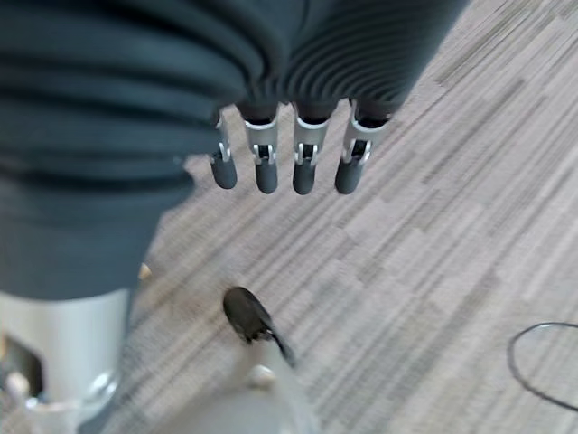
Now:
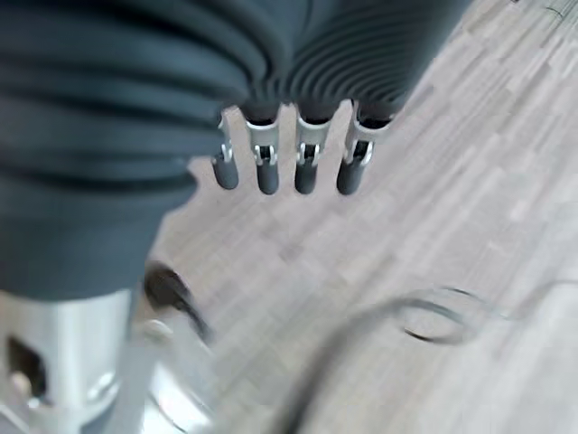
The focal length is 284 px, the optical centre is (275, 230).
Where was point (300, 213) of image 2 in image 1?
[380, 230]
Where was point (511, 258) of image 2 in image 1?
out of view
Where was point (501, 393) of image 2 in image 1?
out of view
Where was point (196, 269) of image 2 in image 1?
[275, 289]
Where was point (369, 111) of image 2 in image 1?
on the gripper
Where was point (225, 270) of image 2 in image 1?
[303, 291]
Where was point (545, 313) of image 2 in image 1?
out of view
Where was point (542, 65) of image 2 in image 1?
out of view
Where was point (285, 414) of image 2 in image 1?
out of view
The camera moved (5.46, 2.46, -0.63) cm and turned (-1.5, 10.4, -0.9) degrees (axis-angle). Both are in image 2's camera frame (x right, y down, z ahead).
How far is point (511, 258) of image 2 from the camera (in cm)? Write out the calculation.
Same point in image 1: out of view, so can't triangulate
Depth by eye ≈ 69.3 cm
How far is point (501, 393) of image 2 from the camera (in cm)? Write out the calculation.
Same point in image 1: out of view, so can't triangulate
Depth by eye ≈ 59.7 cm
